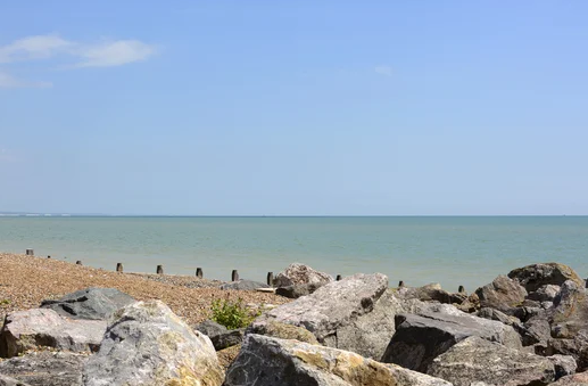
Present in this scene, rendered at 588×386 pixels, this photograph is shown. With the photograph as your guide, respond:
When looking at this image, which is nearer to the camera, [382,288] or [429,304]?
[382,288]

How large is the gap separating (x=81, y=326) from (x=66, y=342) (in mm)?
576

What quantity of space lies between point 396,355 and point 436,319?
1169 millimetres

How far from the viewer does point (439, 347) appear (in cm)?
1001

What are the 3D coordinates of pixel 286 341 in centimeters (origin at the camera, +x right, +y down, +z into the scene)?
(-7, 132, 677)

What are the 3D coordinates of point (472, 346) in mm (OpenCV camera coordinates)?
(2281, 1964, 9757)

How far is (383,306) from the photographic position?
11.4m

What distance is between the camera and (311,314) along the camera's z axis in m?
10.7

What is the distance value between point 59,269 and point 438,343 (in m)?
18.9

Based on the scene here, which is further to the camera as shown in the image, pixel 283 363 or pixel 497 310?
pixel 497 310

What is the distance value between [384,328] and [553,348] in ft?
9.76

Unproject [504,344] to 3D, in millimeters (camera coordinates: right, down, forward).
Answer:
(3071, 2210, 11159)

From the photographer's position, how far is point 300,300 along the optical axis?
11275 mm

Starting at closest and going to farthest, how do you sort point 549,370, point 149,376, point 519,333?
point 149,376, point 549,370, point 519,333

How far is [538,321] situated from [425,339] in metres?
4.86

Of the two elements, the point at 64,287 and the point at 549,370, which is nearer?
the point at 549,370

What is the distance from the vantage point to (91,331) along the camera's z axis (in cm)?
1032

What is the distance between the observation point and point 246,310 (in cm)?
1488

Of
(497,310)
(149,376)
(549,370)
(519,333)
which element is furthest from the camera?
(497,310)

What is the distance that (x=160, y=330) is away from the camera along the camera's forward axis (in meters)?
6.77

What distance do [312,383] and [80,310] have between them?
7405 mm

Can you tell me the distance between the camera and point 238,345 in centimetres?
1011

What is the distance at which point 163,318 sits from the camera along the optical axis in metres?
7.02
